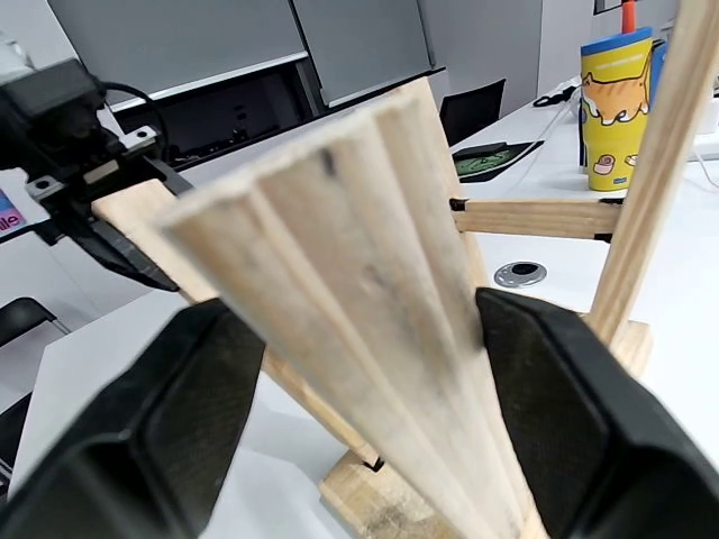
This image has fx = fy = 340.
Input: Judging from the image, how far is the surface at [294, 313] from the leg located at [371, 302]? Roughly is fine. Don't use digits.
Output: Seventeen millimetres.
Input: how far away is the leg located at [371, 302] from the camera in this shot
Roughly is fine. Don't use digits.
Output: Seventy-three millimetres.
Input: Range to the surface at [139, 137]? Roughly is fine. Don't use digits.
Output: Two hundred five millimetres.
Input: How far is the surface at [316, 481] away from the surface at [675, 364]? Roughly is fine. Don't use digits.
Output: Two hundred eighty-five millimetres.
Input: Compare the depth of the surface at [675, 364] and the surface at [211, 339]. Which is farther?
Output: The surface at [675, 364].
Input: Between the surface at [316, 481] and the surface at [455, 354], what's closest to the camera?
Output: The surface at [455, 354].
